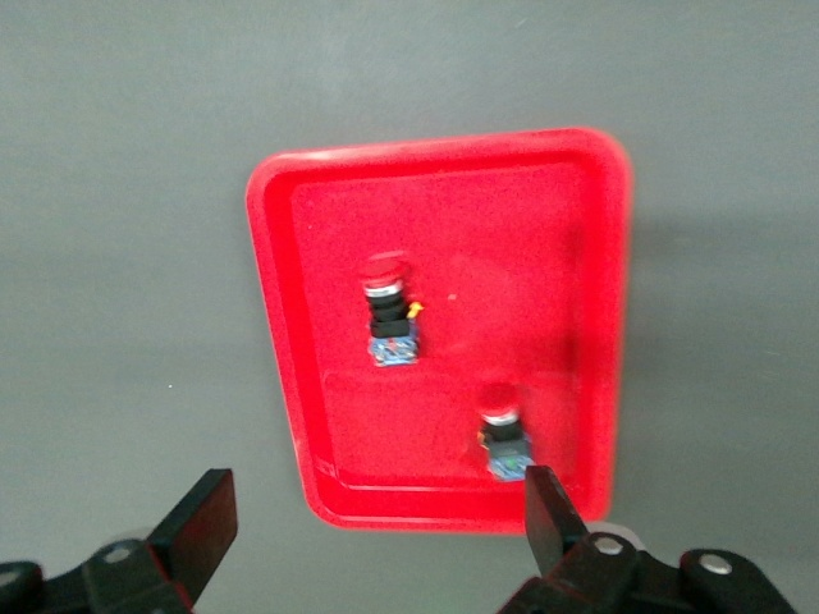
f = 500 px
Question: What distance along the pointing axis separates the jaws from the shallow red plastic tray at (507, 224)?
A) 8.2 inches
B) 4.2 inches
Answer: A

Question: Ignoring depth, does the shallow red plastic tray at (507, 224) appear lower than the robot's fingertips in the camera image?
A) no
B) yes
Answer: A

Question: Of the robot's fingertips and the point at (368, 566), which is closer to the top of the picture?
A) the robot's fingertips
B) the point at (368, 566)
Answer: A

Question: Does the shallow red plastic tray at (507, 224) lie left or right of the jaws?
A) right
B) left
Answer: A

